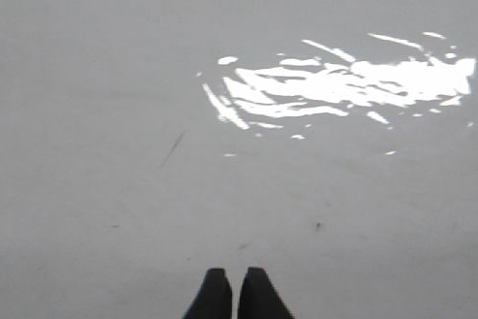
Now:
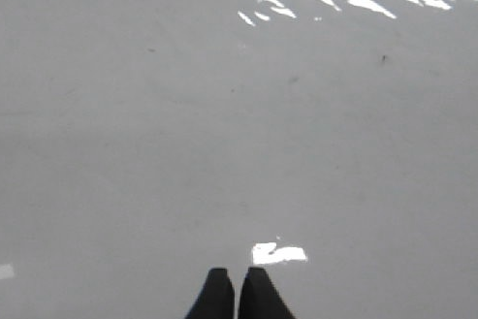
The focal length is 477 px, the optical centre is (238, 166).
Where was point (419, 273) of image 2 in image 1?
out of view
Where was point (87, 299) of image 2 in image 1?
out of view
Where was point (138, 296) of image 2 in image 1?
out of view
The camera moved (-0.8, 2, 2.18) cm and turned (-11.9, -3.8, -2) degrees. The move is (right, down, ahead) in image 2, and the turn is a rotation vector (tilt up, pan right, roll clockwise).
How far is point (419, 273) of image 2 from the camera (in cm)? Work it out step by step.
Match in image 1: out of view, so can't triangulate
Depth ≈ 14.5 cm
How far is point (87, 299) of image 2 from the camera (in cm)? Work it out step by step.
Match in image 1: out of view, so can't triangulate
Depth ≈ 14.2 cm
